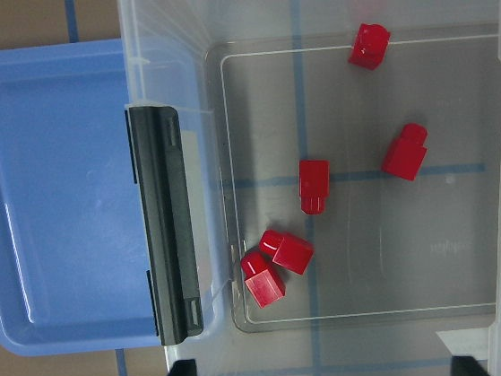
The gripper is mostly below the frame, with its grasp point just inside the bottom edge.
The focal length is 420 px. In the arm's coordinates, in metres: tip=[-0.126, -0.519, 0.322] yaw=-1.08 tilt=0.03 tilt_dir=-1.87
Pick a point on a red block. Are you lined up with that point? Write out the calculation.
Red block: pixel (291, 251)
Going straight down, the gripper lands at: (297, 231)
Error right in the image: about -0.007 m
Error up in the image: about -0.015 m
Image right, in the arm's axes = (cos(yaw), sin(yaw)) = (cos(-1.08), sin(-1.08)) = (0.471, -0.882)
Image up, in the arm's axes = (-sin(yaw), cos(yaw)) = (0.882, 0.471)
Move = error right * image right + error up * image up = -0.007 * (0.471, -0.882) + (-0.015) * (0.882, 0.471) = (-0.017, -0.001) m
New position = tip + move = (-0.126, -0.519) + (-0.017, -0.001) = (-0.143, -0.520) m
Distance to move = sqrt((-0.017)^2 + (-0.001)^2) = 0.017 m
Lined up (within 0.02 m)? 0.017 < 0.02, so yes
